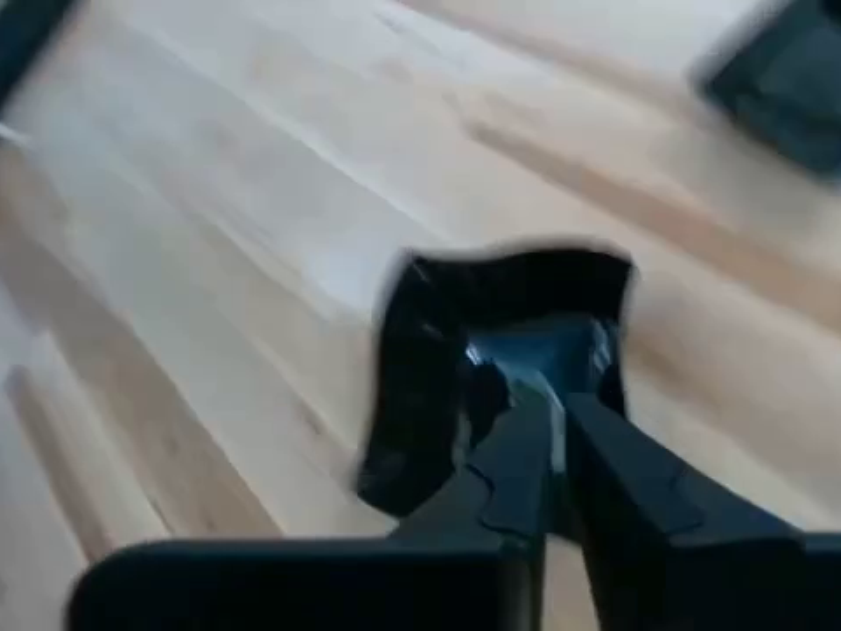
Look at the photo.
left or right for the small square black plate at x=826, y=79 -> right
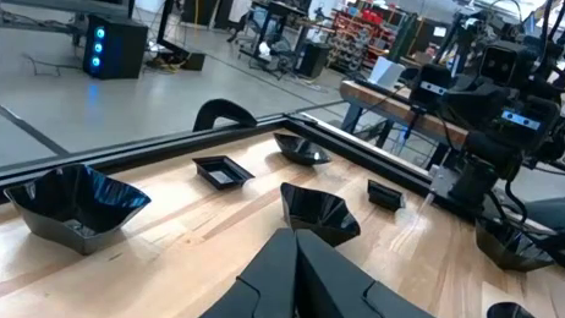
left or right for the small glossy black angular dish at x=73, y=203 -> left
